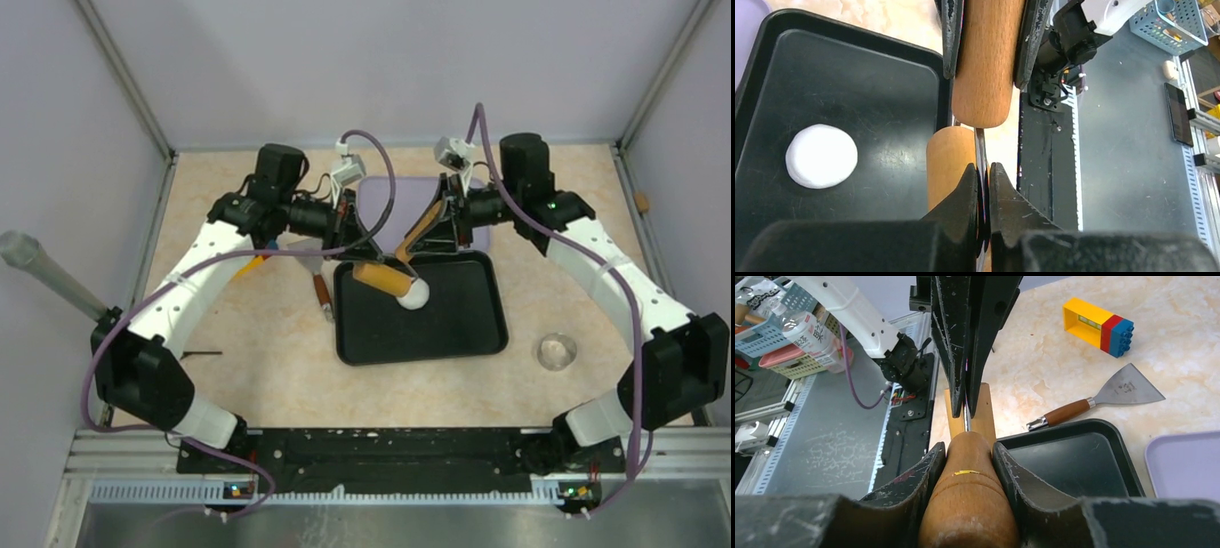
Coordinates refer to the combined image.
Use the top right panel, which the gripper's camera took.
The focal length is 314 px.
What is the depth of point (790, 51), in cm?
38.3
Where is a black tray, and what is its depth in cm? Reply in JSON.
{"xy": [855, 65], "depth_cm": 42.1}
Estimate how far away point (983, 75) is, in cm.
13.5
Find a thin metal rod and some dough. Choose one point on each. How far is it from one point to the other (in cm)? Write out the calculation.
Thin metal rod: pixel (979, 146), depth ≈ 14.6 cm
Dough: pixel (821, 156), depth ≈ 33.0 cm
Difference in the image plane ≈ 17.3 cm
Depth difference = 33.0 - 14.6 = 18.4 cm
Total distance = sqrt(difference in the image plane^2 + depth difference^2) = sqrt(17.3^2 + 18.4^2) = 25.3 cm
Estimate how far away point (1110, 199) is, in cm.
57.4
